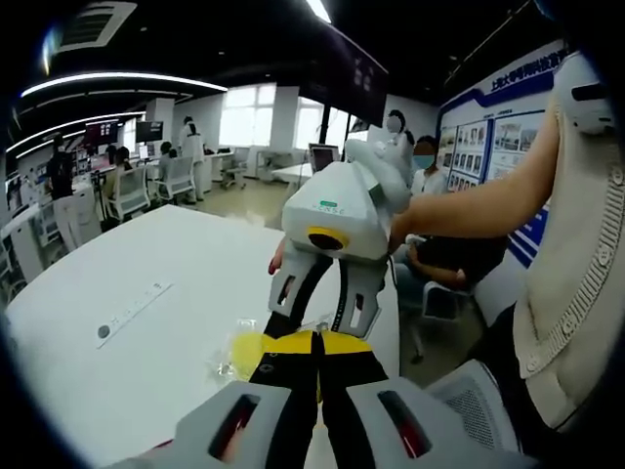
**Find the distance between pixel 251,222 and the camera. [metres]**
2.8 metres

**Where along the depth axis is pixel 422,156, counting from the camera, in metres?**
1.4 metres

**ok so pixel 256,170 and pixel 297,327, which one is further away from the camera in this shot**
pixel 256,170

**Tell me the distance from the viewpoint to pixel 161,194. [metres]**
2.3 metres

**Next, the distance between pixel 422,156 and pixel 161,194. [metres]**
3.2 metres

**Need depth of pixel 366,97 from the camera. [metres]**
0.8 metres

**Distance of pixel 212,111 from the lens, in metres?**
4.6 metres

